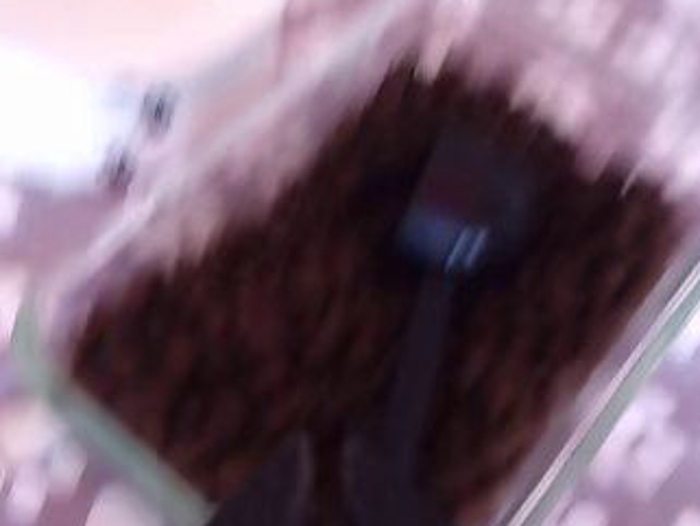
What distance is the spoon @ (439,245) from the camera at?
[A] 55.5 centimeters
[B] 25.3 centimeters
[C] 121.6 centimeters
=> B
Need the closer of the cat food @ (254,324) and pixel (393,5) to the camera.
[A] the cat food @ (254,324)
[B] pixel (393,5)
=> A
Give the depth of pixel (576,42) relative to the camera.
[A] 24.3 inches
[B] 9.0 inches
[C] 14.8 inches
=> C
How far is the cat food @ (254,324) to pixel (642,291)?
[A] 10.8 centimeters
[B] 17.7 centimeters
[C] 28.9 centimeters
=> A
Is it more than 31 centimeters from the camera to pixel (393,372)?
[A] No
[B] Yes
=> A
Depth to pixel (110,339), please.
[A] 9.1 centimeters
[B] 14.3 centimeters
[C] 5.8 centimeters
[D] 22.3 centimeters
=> D
